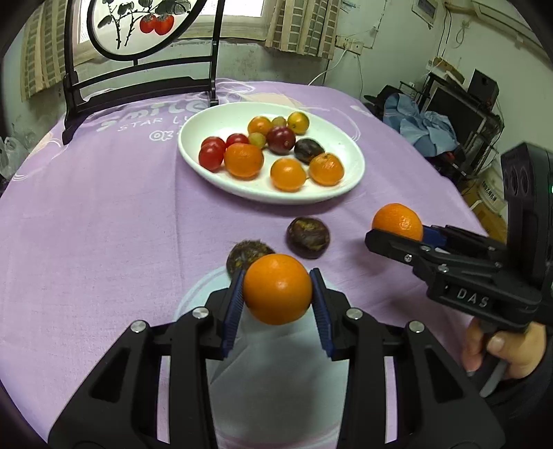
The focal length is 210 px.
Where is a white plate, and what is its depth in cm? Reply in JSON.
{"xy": [221, 120], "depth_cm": 30.7}
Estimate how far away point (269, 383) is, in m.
0.115
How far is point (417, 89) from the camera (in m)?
1.020
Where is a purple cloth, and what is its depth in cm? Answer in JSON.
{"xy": [110, 228], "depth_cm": 16.5}
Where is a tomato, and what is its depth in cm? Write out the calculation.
Location: (237, 137)
Edge pixels: (226, 141), (247, 137)
Size in pixels = √((247 − 226)² + (141 − 137)²) = 21 px
True size ≈ 2.6 cm
Distance from the camera = focal length × true size / size in pixels = 210 × 2.6 / 21 = 26.0 cm
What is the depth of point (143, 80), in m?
0.698
